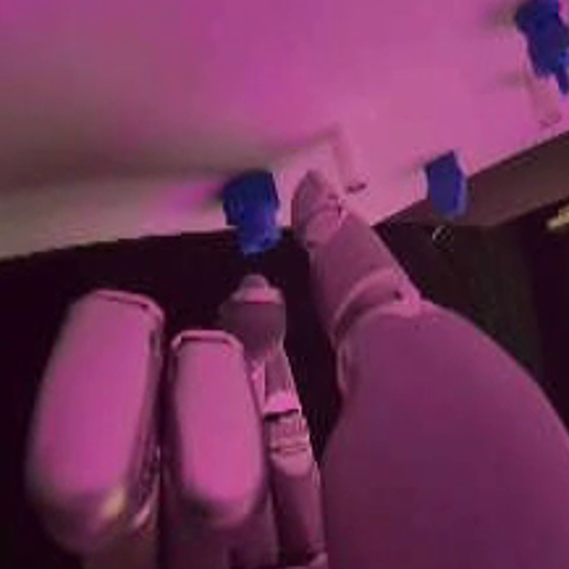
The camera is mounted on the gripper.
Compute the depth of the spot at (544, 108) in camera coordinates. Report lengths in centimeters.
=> 9.8cm
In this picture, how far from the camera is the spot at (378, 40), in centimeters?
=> 7.8cm
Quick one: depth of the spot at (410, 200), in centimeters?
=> 22.9cm
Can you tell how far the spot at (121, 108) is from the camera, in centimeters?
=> 7.4cm
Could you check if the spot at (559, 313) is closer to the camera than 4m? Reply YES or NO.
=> YES
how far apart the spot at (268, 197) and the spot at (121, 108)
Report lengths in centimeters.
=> 6.0cm
